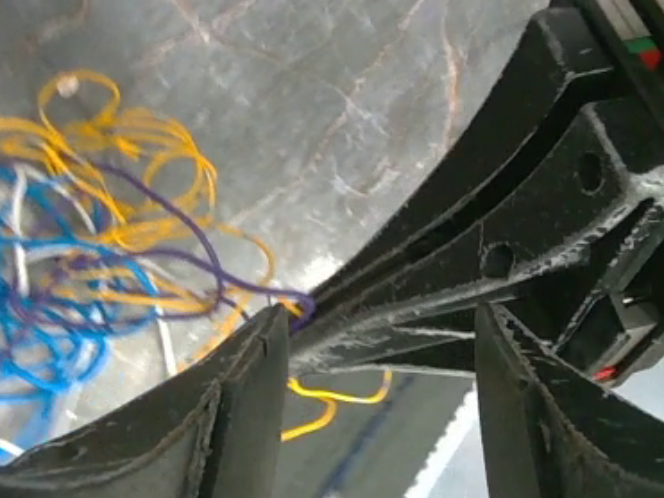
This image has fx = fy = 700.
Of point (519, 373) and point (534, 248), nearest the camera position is point (519, 373).
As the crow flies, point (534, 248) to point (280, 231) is seventeen centimetres.
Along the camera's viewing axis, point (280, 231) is thirty centimetres out.
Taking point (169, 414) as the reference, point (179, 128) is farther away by seventeen centimetres.
